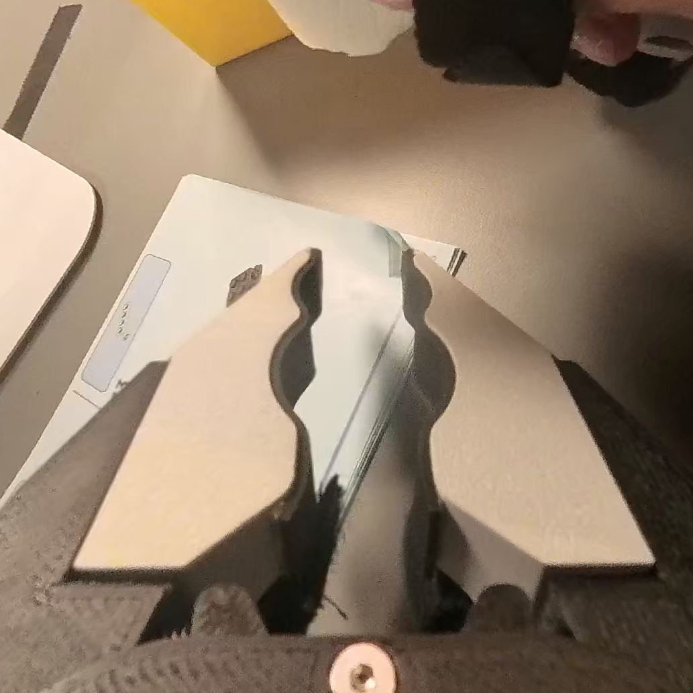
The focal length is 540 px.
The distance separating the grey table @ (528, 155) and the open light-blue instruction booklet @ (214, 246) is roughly 11cm.
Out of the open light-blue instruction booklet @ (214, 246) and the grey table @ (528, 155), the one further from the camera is the open light-blue instruction booklet.
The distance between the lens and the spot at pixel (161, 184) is 23cm.
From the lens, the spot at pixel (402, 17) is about 10cm away.
